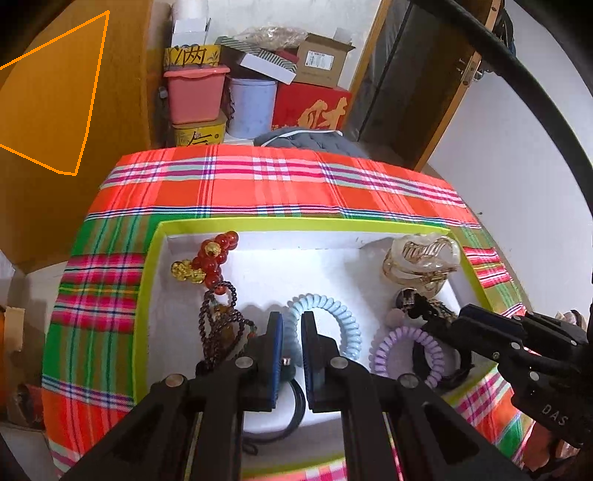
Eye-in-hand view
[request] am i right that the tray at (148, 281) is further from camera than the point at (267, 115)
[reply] nope
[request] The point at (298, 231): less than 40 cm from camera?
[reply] yep
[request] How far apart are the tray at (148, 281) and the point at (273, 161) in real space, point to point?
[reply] 20.3 cm
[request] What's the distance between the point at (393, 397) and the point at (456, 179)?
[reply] 196.8 cm
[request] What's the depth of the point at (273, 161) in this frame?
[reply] 25.6 cm
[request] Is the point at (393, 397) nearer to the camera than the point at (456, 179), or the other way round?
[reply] the point at (393, 397)
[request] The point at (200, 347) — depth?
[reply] 12.2 cm
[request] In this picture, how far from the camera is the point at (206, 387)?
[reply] 7.0 cm
